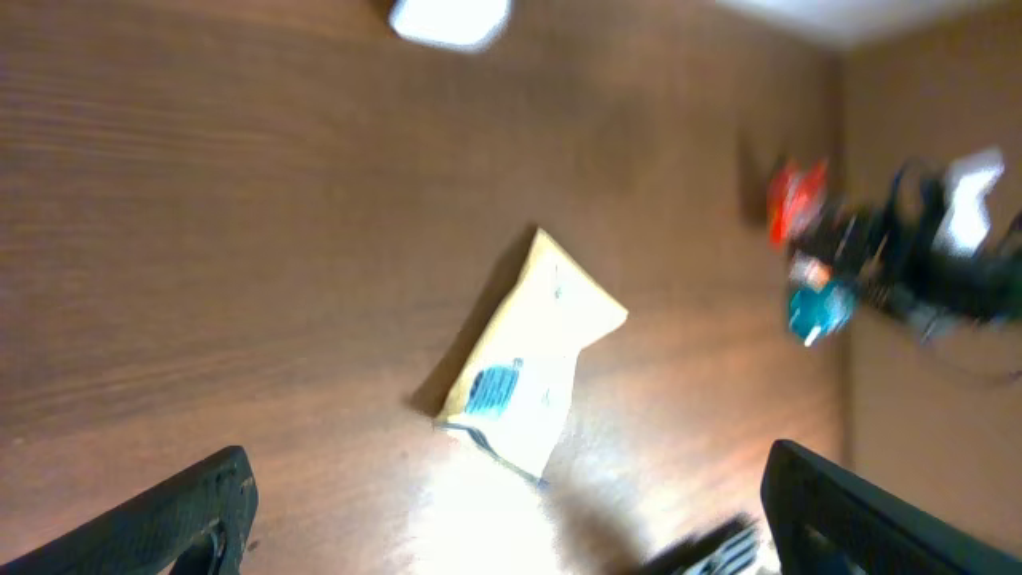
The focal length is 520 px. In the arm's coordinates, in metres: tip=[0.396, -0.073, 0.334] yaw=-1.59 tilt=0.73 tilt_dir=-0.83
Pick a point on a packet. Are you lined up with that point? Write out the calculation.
Packet: pixel (508, 398)
Where the gripper would land if lowered straight down: (255, 338)
Error right in the image ≈ 0.213 m
Error up in the image ≈ -0.060 m
Image right, in the arm's axes = (cos(yaw), sin(yaw)) = (cos(-1.59), sin(-1.59)) = (-0.019, -1.000)
Image up, in the arm's axes = (-sin(yaw), cos(yaw)) = (1.000, -0.019)
Move = error right × image right + error up × image up = 0.213 × (-0.019, -1.000) + (-0.060) × (1.000, -0.019) = (-0.064, -0.212) m
Goal = tip + move = (0.396, -0.073) + (-0.064, -0.212) = (0.332, -0.285) m
Distance to move = √((-0.064)² + (-0.212)²) = 0.221 m
Lined up (within 0.02 m)? 0.221 ≥ 0.02, so no
